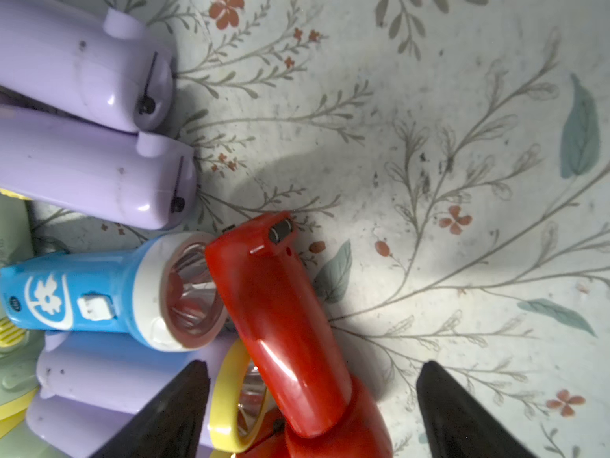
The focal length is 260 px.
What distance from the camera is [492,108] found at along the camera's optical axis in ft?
0.33

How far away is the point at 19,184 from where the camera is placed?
112 millimetres

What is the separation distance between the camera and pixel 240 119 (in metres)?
0.12

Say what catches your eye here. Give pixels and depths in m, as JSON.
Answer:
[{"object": "red flashlight", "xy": [277, 313], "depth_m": 0.104}]

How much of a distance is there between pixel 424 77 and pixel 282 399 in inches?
5.26

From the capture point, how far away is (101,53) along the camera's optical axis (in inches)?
3.66

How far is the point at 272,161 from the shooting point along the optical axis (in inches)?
4.86

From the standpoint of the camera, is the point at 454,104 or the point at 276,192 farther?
the point at 276,192

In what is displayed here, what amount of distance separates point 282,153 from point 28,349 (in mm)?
186

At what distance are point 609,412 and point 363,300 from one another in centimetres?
12.6

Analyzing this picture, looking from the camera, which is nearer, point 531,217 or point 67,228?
point 531,217

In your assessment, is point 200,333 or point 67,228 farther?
point 67,228

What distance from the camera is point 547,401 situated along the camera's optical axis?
0.13m

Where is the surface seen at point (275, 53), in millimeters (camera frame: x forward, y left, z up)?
(111, 12, 69)

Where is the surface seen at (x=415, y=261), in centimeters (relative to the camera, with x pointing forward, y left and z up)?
(12.2, -5.2, -1.4)

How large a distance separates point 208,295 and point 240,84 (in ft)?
0.29

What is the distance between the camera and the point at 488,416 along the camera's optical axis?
0.07 metres

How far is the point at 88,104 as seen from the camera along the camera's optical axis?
0.329 ft
